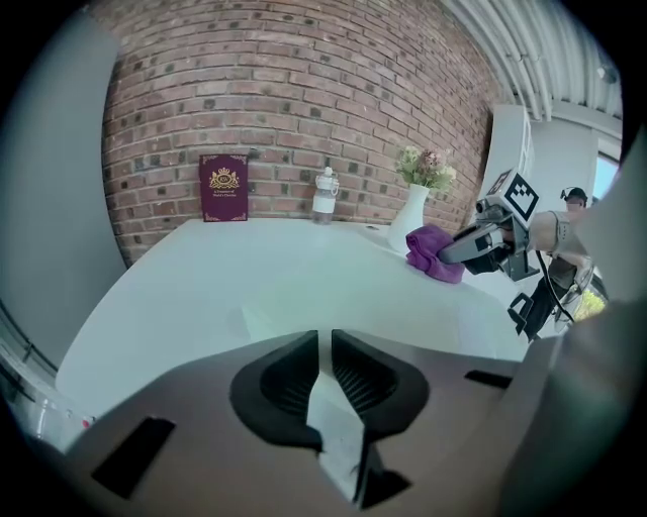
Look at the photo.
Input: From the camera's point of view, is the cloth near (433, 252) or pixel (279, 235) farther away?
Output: pixel (279, 235)
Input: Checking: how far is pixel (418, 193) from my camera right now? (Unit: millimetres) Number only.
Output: 371
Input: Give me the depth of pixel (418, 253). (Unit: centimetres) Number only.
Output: 23.2
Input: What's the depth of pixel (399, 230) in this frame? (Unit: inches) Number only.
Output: 16.5
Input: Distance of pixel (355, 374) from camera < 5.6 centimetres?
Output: No.
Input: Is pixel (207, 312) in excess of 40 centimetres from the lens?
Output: No.
